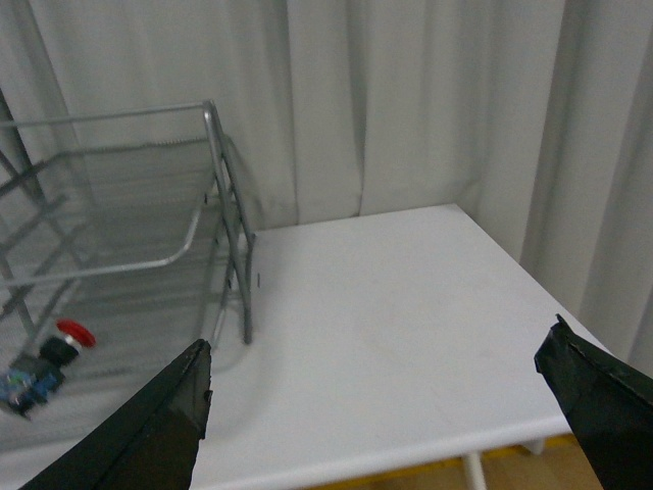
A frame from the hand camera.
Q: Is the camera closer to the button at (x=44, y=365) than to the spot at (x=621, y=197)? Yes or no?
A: yes
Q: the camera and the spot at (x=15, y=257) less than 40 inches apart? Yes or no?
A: yes
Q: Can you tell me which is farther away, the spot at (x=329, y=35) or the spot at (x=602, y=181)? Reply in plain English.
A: The spot at (x=602, y=181) is the more distant one.
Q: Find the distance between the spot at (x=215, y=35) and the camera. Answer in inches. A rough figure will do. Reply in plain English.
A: 22 inches, roughly.
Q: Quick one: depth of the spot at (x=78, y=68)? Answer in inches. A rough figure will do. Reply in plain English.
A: That's 22 inches.
